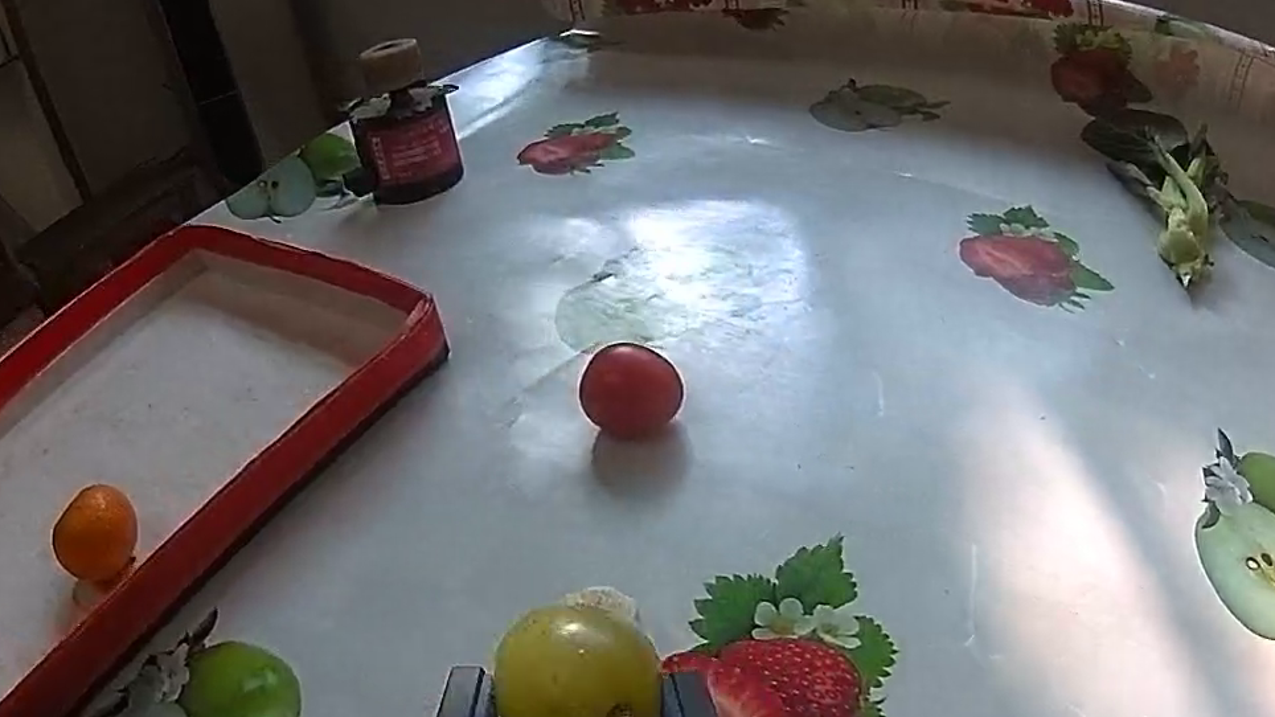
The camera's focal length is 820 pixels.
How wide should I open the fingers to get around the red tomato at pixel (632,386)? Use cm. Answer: Approximately 3 centimeters.
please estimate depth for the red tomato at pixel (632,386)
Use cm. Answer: Approximately 27 centimeters.
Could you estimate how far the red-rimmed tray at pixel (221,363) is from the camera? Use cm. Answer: Approximately 35 centimeters.
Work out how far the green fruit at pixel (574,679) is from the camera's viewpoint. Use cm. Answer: Approximately 12 centimeters.
